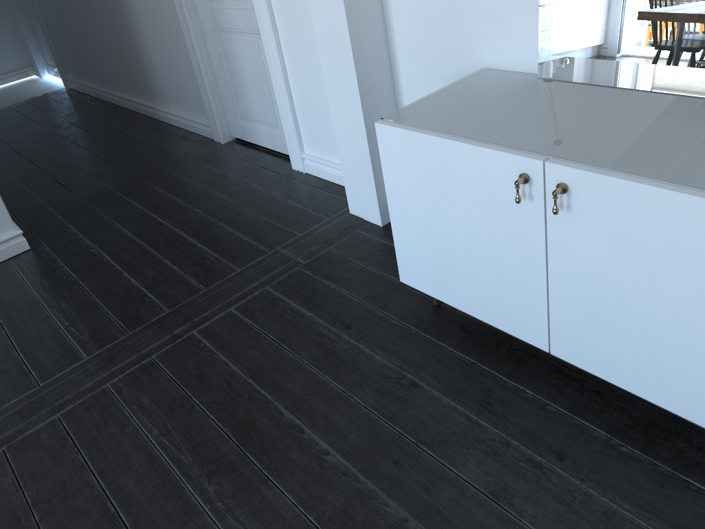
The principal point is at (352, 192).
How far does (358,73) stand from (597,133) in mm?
6311

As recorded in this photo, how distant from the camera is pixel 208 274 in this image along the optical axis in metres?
2.66

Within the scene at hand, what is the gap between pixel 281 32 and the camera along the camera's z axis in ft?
10.1

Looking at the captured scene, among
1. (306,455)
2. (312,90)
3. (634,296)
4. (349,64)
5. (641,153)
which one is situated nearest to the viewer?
(634,296)

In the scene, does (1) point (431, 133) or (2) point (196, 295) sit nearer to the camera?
(1) point (431, 133)

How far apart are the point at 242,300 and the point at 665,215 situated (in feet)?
5.38

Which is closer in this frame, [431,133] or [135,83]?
[431,133]

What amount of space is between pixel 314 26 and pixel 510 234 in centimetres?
131

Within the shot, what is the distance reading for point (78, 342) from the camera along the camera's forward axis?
2376mm

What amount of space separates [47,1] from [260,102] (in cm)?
342

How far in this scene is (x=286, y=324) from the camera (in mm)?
2256

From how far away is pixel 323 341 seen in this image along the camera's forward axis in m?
2.13

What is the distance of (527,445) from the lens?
162cm

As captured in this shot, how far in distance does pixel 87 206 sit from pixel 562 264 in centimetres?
288

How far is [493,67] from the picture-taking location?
2165 millimetres

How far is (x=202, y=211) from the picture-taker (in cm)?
322

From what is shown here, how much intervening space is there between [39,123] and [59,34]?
1109 mm

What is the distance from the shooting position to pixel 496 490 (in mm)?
1522

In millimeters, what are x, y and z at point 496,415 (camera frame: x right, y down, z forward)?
(410, 636, 1725)

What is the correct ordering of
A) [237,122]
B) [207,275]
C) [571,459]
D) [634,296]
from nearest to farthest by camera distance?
[634,296] → [571,459] → [207,275] → [237,122]

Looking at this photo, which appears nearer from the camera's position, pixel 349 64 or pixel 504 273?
pixel 504 273

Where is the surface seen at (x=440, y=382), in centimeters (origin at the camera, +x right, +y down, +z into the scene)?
(27, 59, 187)

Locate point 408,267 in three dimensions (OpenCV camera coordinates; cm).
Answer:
(19, 26, 209)
